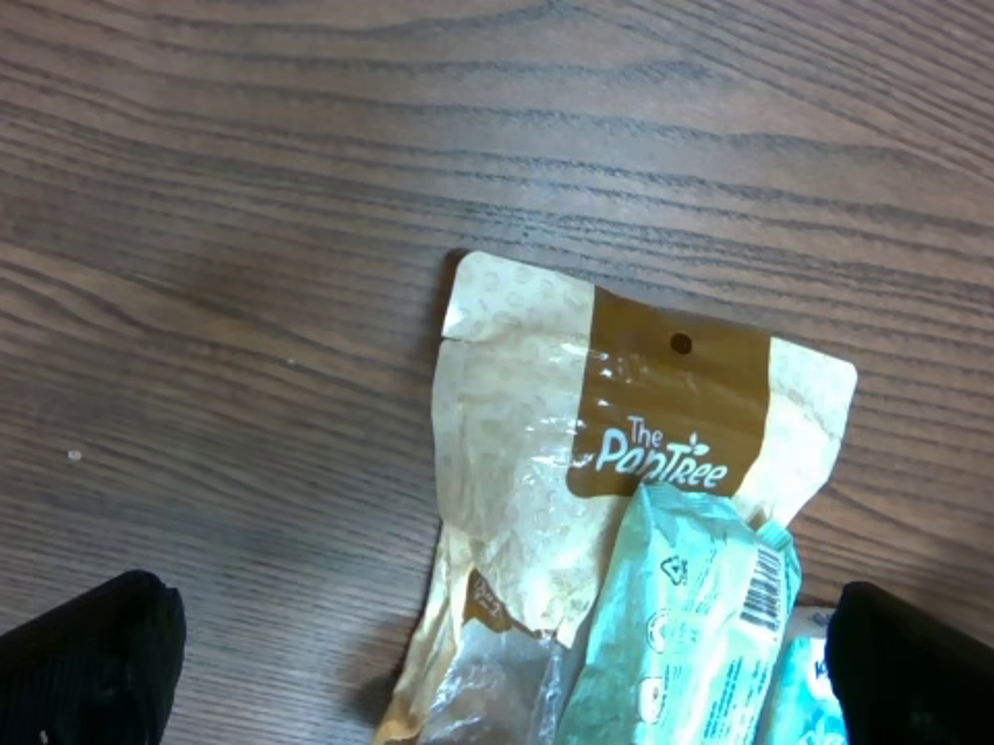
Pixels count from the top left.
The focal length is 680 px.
[INFO] the teal packet at (700, 586) approach-axis distance ahead of gripper: 82 mm
[INFO] L/R of the tan snack bag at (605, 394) w.r.t. gripper: right
[INFO] L/R offset from the gripper to the teal packet at (700, 586): 61 mm to the right
[INFO] fingertips to the tan snack bag along approach axis: 107 mm
